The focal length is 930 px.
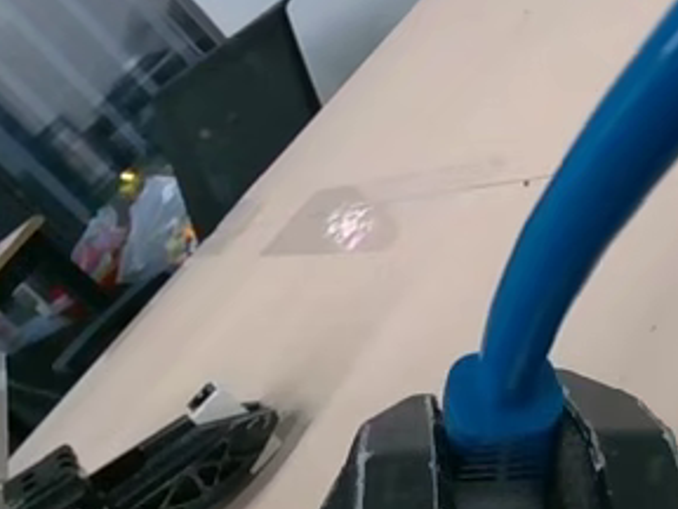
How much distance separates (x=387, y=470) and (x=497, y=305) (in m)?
0.016

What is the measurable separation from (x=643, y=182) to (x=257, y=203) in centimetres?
61.7

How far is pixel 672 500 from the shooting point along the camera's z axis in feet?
0.224

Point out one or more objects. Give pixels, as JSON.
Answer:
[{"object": "blue cable", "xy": [636, 128]}]

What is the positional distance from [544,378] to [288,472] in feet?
0.885

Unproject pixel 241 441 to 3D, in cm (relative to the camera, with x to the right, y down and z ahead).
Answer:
(-3.7, 7.1, 35.4)

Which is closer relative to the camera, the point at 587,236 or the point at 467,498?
the point at 587,236

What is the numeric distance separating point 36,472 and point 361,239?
0.198m

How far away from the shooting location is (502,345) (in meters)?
0.075

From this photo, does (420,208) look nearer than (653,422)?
No

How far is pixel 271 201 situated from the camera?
2.132 feet

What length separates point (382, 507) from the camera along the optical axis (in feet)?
0.234

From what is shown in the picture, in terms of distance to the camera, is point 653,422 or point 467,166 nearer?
point 653,422

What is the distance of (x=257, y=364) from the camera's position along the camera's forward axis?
17.53 inches

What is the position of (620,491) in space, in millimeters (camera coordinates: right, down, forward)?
(22, 18, 69)

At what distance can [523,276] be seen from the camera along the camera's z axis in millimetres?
69

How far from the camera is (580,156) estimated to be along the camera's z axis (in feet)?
0.209

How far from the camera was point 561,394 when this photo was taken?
3.23 inches
